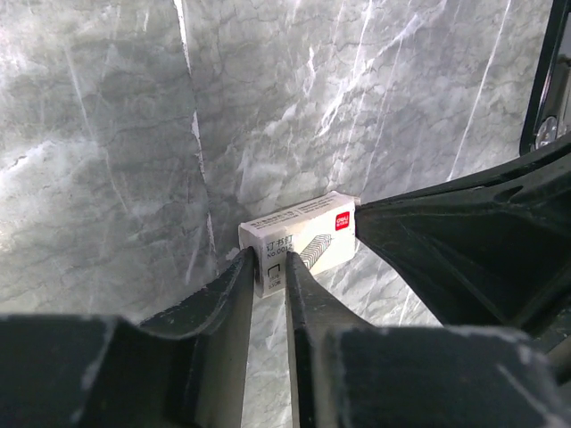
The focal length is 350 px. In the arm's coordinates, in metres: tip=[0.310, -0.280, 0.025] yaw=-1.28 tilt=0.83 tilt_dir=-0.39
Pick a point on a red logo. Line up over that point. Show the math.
Red logo: at (342, 222)
Going straight down, the gripper lands at: (270, 257)
Gap right in the picture ≈ 0.041 m
Gap up in the picture ≈ 0.010 m
Picture right, in the arm's axes = (cos(yaw), sin(yaw)) = (cos(-1.28), sin(-1.28)) = (0.287, -0.958)
Picture up, in the arm's axes = (-sin(yaw), cos(yaw)) = (0.958, 0.287)
Move = gap right × picture right + gap up × picture up = 0.041 × (0.287, -0.958) + 0.010 × (0.958, 0.287) = (0.021, -0.036) m
Target = tip + move = (0.310, -0.280) + (0.021, -0.036) = (0.331, -0.316) m
Distance to move = √(0.021² + (-0.036)²) = 0.042 m
Lined up to begin with (within 0.02 m)? 0.042 ≥ 0.02, so no
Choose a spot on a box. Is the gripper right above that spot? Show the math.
Box: at (316, 227)
Going straight down, the gripper lands at: (270, 257)
Gap right in the picture ≈ 0.024 m
Gap up in the picture ≈ 0.010 m
Picture right, in the arm's axes = (cos(yaw), sin(yaw)) = (cos(-1.28), sin(-1.28)) = (0.287, -0.958)
Picture up, in the arm's axes = (-sin(yaw), cos(yaw)) = (0.958, 0.287)
Move = gap right × picture right + gap up × picture up = 0.024 × (0.287, -0.958) + 0.010 × (0.958, 0.287) = (0.016, -0.020) m
Target = tip + move = (0.310, -0.280) + (0.016, -0.020) = (0.326, -0.300) m
Distance to move = √(0.016² + (-0.020)²) = 0.026 m
Lined up (within 0.02 m)? 0.026 ≥ 0.02, so no
